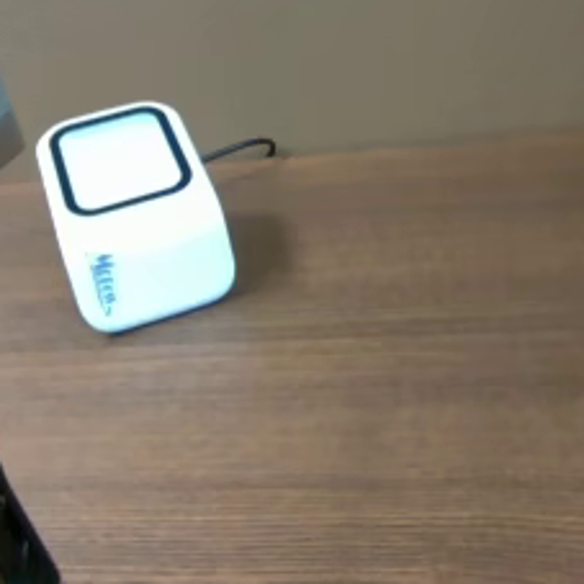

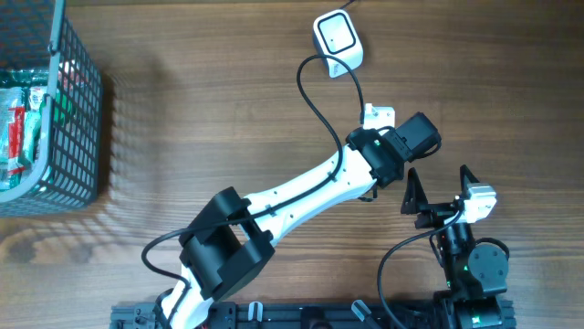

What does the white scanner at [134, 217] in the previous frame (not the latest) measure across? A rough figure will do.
The white scanner at [134, 217] in the previous frame (not the latest): about 9 centimeters.

